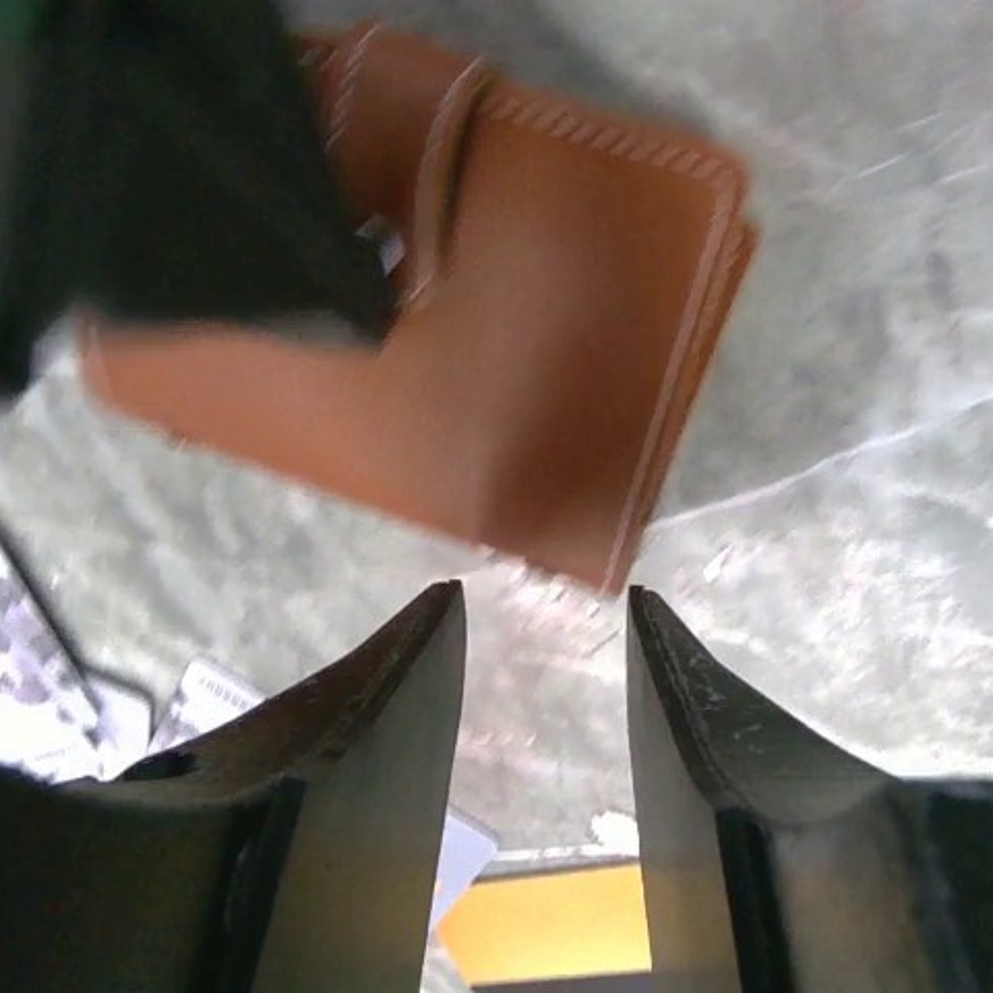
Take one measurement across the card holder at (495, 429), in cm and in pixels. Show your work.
Real size ≈ 7.4 cm
Edges: (345, 498), (498, 73)
Size in the image = sqrt((498 - 345)^2 + (498 - 73)^2) = 452 px
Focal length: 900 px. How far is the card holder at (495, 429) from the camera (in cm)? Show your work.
Distance from the camera = focal length * real size / size in the image = 900 * 7.4 / 452 = 14.7 cm
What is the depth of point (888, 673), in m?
0.171
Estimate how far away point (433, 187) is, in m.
0.133
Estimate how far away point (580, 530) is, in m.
0.154
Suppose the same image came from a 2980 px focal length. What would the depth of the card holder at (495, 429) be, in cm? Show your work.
Distance from the camera = focal length * real size / size in the image = 2980 * 7.4 / 452 = 48.8 cm
